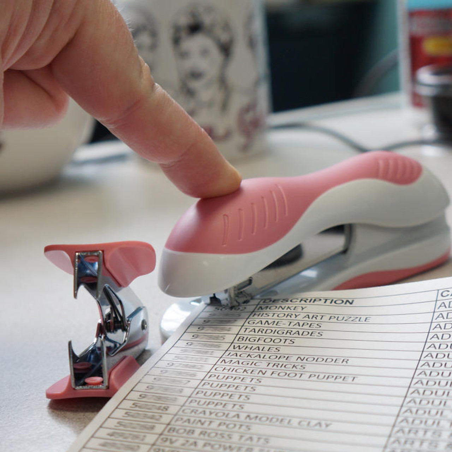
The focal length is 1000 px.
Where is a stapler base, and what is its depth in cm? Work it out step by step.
Pixel: (352, 265)
Edge pixels: (160, 324), (449, 236)
Span in the image = sqrt((449 - 160)^2 + (324 - 236)^2) = 302 px
True span ≈ 11.4 cm
Distance from the camera = focal length * true span / span in the image = 1000 * 11.4 / 302 = 37.7 cm
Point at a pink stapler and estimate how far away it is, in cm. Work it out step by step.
Pixel: (308, 234)
Edge pixels: (161, 266), (448, 203)
Span in the image = sqrt((448 - 161)^2 + (266 - 203)^2) = 294 px
True span ≈ 10.8 cm
Distance from the camera = focal length * true span / span in the image = 1000 * 10.8 / 294 = 36.7 cm
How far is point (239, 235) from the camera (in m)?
0.342
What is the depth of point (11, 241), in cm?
49.0
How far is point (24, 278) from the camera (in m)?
0.433
